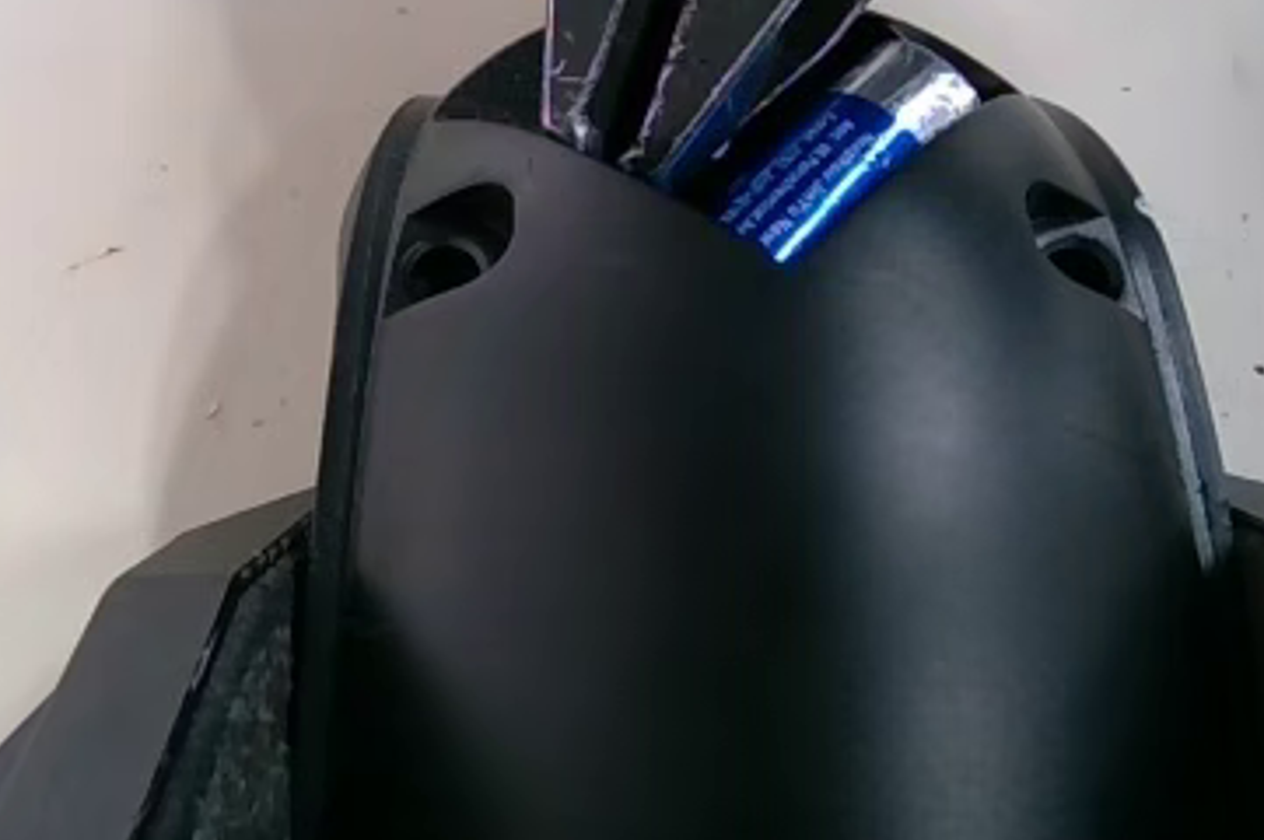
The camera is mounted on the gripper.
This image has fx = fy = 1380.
camera depth of the blue-and-white battery:
4 inches.
